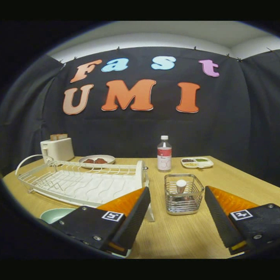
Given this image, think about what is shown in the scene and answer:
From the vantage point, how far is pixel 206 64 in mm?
669

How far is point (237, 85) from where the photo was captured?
2.137ft

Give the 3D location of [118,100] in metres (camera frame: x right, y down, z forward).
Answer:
(-0.144, -0.275, 0.749)

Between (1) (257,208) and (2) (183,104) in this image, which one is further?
(2) (183,104)

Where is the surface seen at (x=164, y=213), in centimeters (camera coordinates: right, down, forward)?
(4.5, 19.4, 24.4)

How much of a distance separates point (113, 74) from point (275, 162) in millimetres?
1276

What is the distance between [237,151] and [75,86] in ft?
4.254

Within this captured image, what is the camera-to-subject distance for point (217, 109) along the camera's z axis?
697 mm

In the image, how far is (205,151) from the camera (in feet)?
2.402

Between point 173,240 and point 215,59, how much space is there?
1.157 m

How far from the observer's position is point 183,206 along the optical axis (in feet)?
0.747

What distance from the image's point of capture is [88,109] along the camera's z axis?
0.772 m

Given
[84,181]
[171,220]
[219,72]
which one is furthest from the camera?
[219,72]

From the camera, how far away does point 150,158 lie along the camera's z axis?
2.515 feet

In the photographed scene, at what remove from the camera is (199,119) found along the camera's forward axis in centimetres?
71.7

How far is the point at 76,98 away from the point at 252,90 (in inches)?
50.51

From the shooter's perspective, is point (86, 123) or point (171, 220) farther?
point (86, 123)
